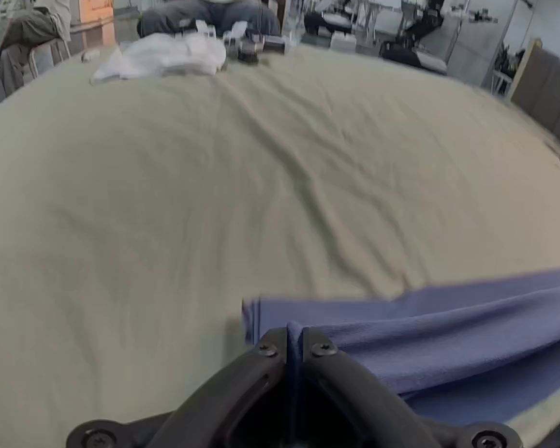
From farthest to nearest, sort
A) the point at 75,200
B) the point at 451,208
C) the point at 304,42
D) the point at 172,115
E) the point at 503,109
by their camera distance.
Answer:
the point at 304,42 > the point at 503,109 > the point at 172,115 > the point at 451,208 > the point at 75,200

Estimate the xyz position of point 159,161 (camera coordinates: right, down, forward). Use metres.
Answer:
(-0.159, -0.081, 0.334)

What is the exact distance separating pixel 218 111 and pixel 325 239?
30.4 centimetres

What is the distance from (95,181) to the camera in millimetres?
296

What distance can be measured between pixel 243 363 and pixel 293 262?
0.568 feet

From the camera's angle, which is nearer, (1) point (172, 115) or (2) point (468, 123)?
(1) point (172, 115)

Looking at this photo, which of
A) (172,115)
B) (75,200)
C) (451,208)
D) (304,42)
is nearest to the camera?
(75,200)

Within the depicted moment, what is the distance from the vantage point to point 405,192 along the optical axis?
1.133ft

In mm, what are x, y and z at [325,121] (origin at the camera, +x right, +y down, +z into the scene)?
(79, -178, 451)

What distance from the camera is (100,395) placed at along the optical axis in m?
0.153

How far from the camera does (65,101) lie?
1.475 ft

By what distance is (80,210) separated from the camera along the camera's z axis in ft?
0.866

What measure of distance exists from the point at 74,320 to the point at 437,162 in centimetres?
53.9

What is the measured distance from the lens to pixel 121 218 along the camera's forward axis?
0.264m

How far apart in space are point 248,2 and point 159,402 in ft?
4.559

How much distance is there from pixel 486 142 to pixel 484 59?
2.714m

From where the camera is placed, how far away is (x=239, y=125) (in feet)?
1.343

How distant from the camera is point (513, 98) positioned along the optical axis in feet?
3.048

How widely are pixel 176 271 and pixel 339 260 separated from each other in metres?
0.152

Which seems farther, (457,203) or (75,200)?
(457,203)

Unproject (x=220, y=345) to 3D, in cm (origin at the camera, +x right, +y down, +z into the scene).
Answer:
(-4.7, 9.4, 19.6)

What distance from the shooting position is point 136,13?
169.22 inches
